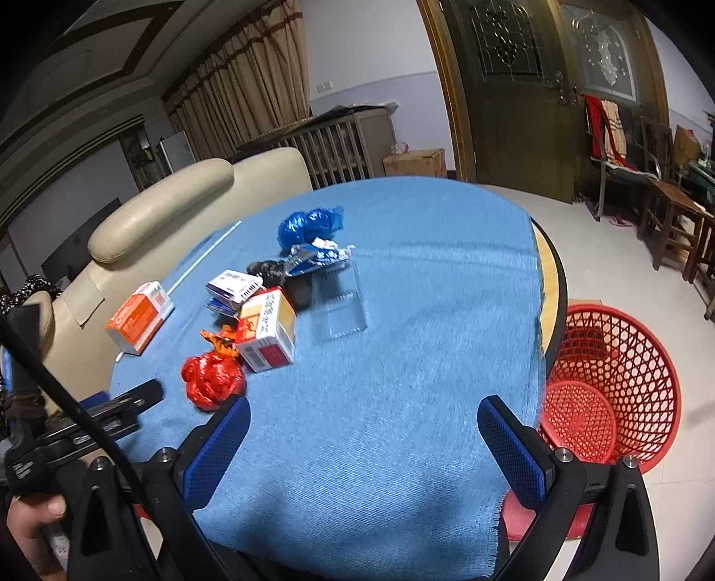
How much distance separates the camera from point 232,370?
24.8cm

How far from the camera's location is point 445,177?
2.246m

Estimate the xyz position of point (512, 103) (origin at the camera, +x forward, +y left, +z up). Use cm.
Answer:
(147.6, -122.6, 171.8)

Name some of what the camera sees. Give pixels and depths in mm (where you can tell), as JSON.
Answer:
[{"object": "red bag", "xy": [213, 378], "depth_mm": 235}, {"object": "red mesh basket", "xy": [612, 380]}, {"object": "clear plastic tray", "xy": [342, 304]}, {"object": "door", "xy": [514, 90]}]

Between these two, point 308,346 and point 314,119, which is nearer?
point 308,346

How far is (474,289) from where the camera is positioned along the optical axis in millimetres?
292

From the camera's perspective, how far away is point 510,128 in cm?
165.9

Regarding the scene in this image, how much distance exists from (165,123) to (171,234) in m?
4.637

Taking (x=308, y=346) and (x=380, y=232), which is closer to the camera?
(x=308, y=346)

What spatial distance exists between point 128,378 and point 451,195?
71.6 cm

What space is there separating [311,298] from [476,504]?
283 millimetres

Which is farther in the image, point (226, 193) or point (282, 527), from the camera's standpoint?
point (226, 193)

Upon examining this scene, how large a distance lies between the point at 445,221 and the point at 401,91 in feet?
7.893

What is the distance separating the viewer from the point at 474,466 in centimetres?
16.0

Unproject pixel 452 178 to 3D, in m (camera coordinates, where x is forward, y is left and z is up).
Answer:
(2.319, -0.884, 1.312)

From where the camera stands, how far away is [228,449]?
0.084 m

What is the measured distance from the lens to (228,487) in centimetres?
18.1

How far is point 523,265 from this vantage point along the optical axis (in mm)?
302
